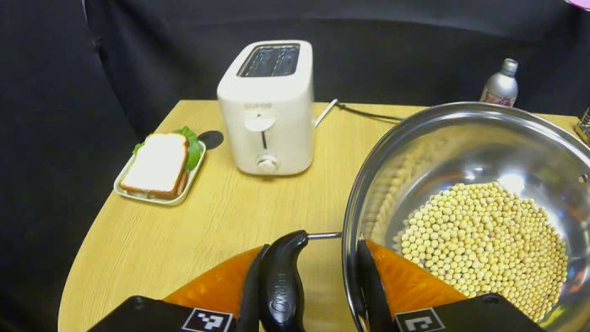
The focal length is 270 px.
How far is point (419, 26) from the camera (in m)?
0.55
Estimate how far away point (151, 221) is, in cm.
30.3
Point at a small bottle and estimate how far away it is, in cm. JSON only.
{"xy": [502, 87], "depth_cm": 36.2}
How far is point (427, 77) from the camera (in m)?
0.63
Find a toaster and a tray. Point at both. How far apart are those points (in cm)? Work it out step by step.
Toaster: at (266, 84), depth: about 31.6 cm
Tray: at (157, 201), depth: about 31.3 cm
Offset in the image plane: about 23.6 cm
Depth offset = 31.6 - 31.3 = 0.3 cm
Total distance = sqrt(offset in the image plane^2 + depth offset^2) = sqrt(23.6^2 + 0.3^2) = 23.6 cm
